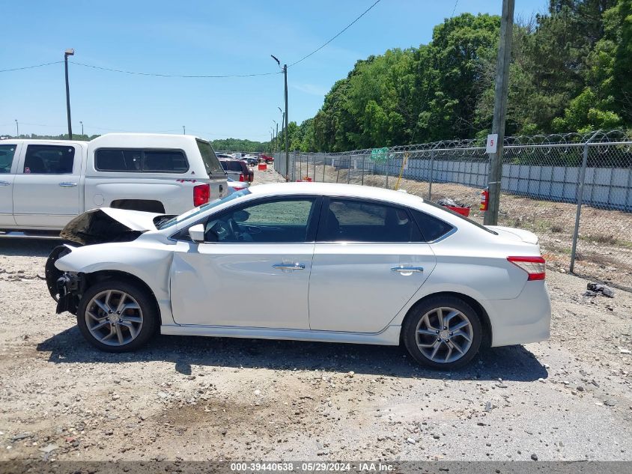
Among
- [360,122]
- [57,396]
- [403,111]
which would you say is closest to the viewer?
[57,396]

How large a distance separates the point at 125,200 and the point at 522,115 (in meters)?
32.1

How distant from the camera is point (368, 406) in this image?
158 inches

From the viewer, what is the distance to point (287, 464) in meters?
3.25

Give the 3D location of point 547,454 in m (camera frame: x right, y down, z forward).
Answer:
(1.55, 1.46, 3.48)

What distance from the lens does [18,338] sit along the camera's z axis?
5100mm

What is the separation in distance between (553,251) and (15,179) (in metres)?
10.9

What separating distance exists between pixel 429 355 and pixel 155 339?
8.78 ft

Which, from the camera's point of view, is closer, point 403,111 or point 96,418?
point 96,418

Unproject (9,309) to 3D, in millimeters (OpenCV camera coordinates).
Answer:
(-3533, 837, 5979)

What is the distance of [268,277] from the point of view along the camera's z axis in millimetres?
4578

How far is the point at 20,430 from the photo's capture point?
3486 millimetres

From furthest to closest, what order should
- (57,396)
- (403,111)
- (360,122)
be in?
(360,122), (403,111), (57,396)

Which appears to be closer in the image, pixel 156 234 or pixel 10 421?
pixel 10 421

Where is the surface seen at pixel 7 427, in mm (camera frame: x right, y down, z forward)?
(-2090, 1292, 3511)

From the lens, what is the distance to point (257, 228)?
516cm

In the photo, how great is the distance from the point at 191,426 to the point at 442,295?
235 cm

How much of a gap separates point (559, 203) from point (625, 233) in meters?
6.86

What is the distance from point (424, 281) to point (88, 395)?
2.87 metres

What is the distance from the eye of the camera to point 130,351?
482 cm

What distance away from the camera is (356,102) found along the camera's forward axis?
73.5 metres

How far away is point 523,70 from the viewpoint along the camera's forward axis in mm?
35896

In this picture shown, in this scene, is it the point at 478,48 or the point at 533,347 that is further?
the point at 478,48
